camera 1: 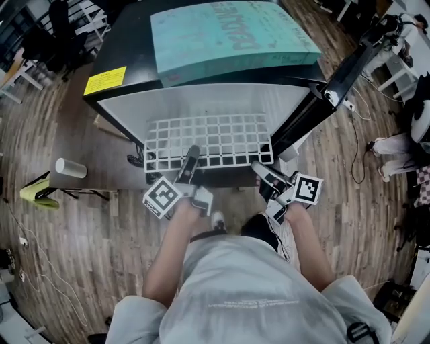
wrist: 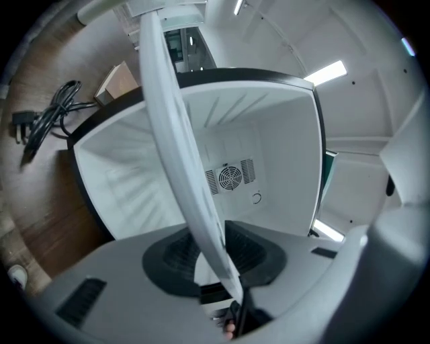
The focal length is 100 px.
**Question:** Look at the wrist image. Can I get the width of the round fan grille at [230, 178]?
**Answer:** 7.8cm

